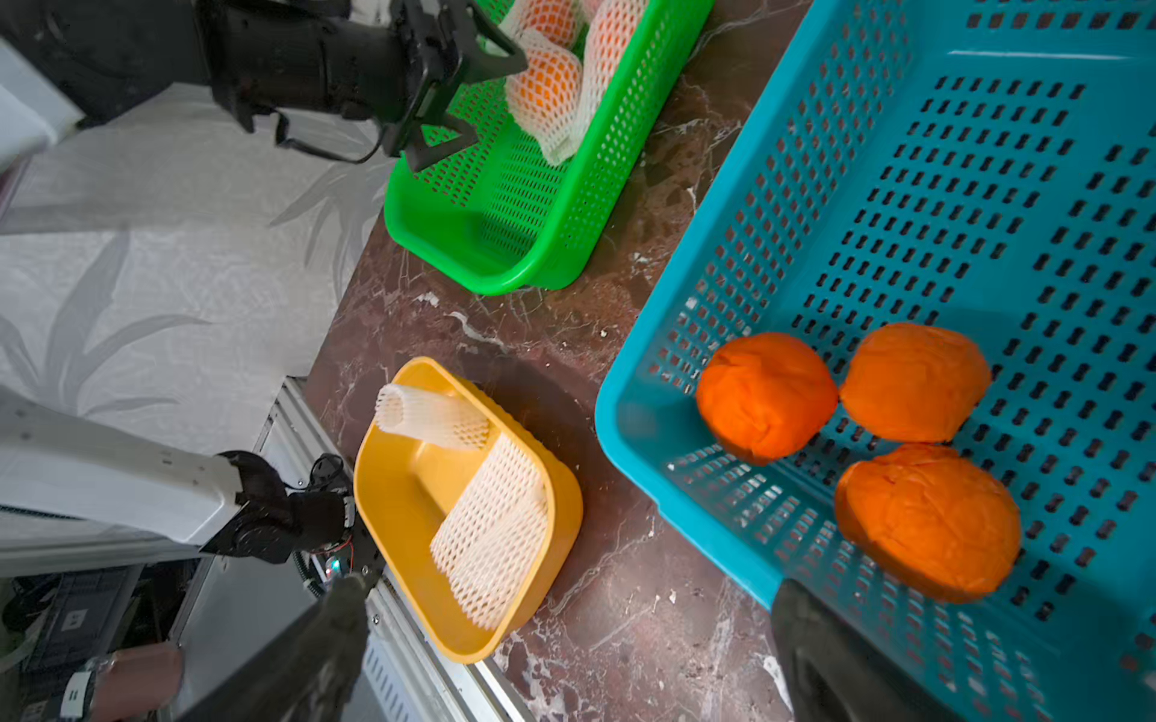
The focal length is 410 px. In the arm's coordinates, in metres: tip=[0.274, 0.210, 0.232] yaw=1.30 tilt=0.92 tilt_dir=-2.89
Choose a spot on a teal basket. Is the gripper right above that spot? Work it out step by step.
Teal basket: pixel (937, 182)
Going straight down, the gripper lands at: (706, 546)
Offset right in the image ≈ 0.136 m
Offset up in the image ≈ 0.200 m
Image right, in the arm's axes = (cos(yaw), sin(yaw)) = (cos(1.30), sin(1.30)) = (0.267, 0.964)
Image up, in the arm's axes = (-sin(yaw), cos(yaw)) = (-0.964, 0.267)
Move = offset right * image right + offset up * image up = 0.136 * (0.267, 0.964) + 0.200 * (-0.964, 0.267) = (-0.156, 0.185) m
New position = tip + move = (0.274, 0.210) + (-0.156, 0.185) = (0.118, 0.395) m
Distance to move = sqrt((-0.156)^2 + 0.185^2) = 0.242 m
Lined up (within 0.02 m)? 0.242 >= 0.02, so no
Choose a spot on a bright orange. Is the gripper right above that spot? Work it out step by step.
Bright orange: pixel (768, 394)
Going straight down, the gripper lands at: (706, 546)
Offset right in the image ≈ 0.031 m
Offset up in the image ≈ 0.070 m
Image right, in the arm's axes = (cos(yaw), sin(yaw)) = (cos(1.30), sin(1.30)) = (0.267, 0.964)
Image up, in the arm's axes = (-sin(yaw), cos(yaw)) = (-0.964, 0.267)
Move = offset right * image right + offset up * image up = 0.031 * (0.267, 0.964) + 0.070 * (-0.964, 0.267) = (-0.059, 0.049) m
New position = tip + move = (0.274, 0.210) + (-0.059, 0.049) = (0.215, 0.259) m
Distance to move = sqrt((-0.059)^2 + 0.049^2) = 0.077 m
Lined up (within 0.02 m)? 0.077 >= 0.02, so no
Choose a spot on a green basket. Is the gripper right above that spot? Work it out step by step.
Green basket: pixel (503, 219)
Going straight down, the gripper lands at: (706, 546)
Offset right in the image ≈ -0.228 m
Offset up in the image ≈ 0.309 m
Image right, in the arm's axes = (cos(yaw), sin(yaw)) = (cos(1.30), sin(1.30)) = (0.267, 0.964)
Image up, in the arm's axes = (-sin(yaw), cos(yaw)) = (-0.964, 0.267)
Move = offset right * image right + offset up * image up = -0.228 * (0.267, 0.964) + 0.309 * (-0.964, 0.267) = (-0.359, -0.137) m
New position = tip + move = (0.274, 0.210) + (-0.359, -0.137) = (-0.085, 0.073) m
Distance to move = sqrt((-0.359)^2 + (-0.137)^2) = 0.384 m
Lined up (within 0.02 m)? 0.384 >= 0.02, so no
